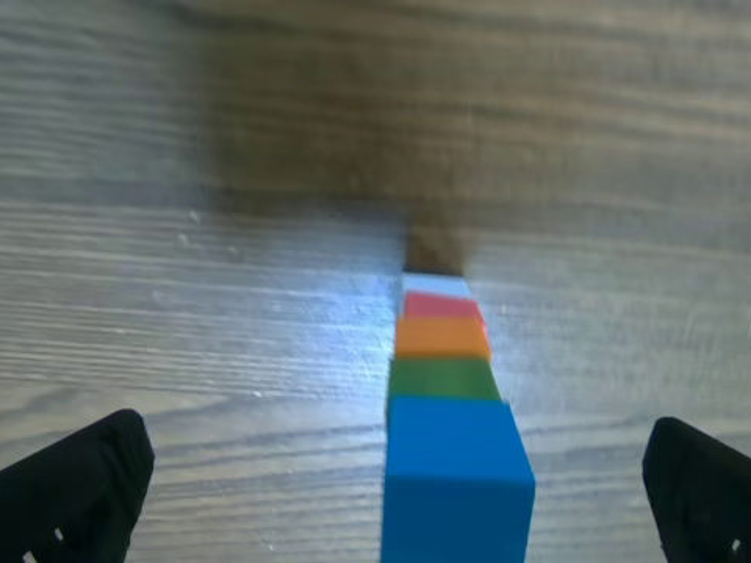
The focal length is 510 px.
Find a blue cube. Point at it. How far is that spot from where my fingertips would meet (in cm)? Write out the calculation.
Where the fingertips would meet: at (400, 438), depth: about 9.8 cm
Blue cube: at (457, 468), depth: about 9.3 cm
Ahead = object depth - fingertip depth = 9.3 - 9.8 = -0.5 cm
Right of the fingertips: about 1.0 cm
Down from the fingertips: about 0.4 cm
Straight-line distance = sqrt(ahead^2 + right^2 + down^2) = sqrt((-0.5)^2 + 1.0^2 + 0.4^2) = 1.2 cm
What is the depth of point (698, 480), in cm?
8.1
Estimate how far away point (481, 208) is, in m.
0.201
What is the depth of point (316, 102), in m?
0.192
